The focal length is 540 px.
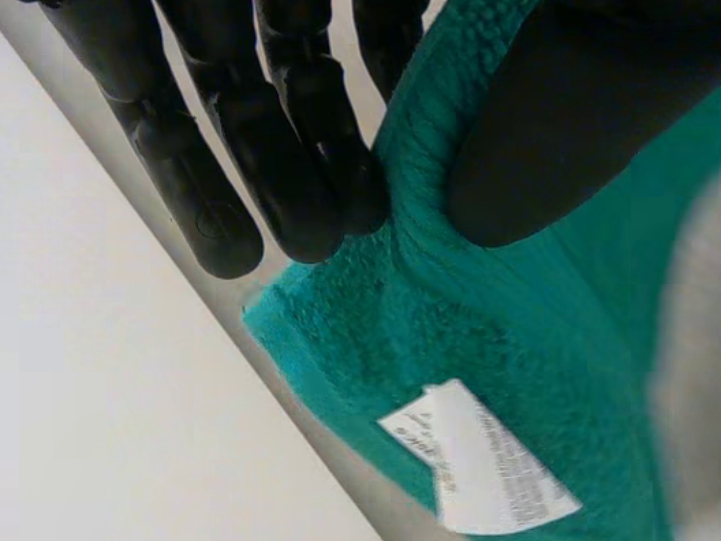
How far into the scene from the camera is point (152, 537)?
51.1 cm

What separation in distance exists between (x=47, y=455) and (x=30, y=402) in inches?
2.19

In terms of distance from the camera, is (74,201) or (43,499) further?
(74,201)

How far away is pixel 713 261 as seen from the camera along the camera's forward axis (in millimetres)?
531

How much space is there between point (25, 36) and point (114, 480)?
58.5 centimetres

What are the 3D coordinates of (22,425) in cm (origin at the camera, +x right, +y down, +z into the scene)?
(-32.9, 15.1, 52.5)

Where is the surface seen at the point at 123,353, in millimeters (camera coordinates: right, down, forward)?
(-251, 88, 572)

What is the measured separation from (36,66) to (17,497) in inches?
21.05

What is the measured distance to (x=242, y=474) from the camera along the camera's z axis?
53.5 centimetres

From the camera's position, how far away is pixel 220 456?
54.2 cm

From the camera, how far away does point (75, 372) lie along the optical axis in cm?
55.3

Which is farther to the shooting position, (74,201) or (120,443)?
(74,201)

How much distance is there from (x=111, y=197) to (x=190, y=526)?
1.263ft

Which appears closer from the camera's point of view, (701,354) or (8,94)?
(701,354)

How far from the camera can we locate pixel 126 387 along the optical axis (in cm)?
55.8

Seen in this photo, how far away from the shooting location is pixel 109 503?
20.22 inches

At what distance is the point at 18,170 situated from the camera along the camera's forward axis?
618mm

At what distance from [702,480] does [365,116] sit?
0.522m

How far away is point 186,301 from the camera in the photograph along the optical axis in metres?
0.620

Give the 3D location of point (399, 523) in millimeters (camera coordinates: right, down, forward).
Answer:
(44, 283, 597)

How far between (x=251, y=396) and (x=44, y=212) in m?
0.315
